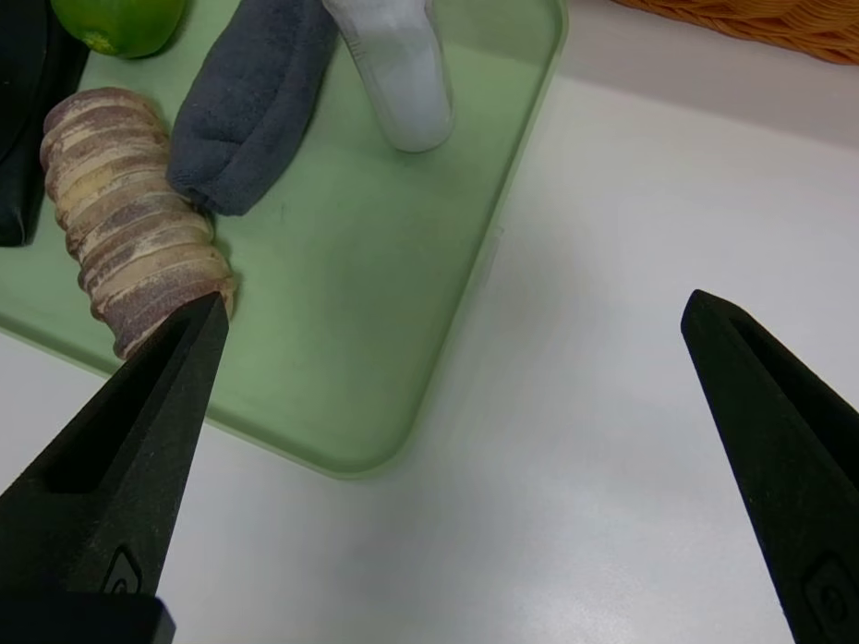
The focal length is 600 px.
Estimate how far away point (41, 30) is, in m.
0.324
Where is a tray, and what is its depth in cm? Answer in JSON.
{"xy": [356, 250], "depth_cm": 30.5}
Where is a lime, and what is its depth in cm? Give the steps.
Pixel: (123, 29)
Edge pixels: (66, 29), (175, 29)
Size in the image = 175 - 66 = 109 px
True size ≈ 5.3 cm
Depth = focal length × true size / size in the image = 600 × 5.3 / 109 = 29.2 cm
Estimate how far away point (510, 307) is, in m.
0.290
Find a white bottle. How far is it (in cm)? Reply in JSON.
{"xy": [385, 44], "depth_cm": 21.7}
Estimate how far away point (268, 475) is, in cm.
29.7
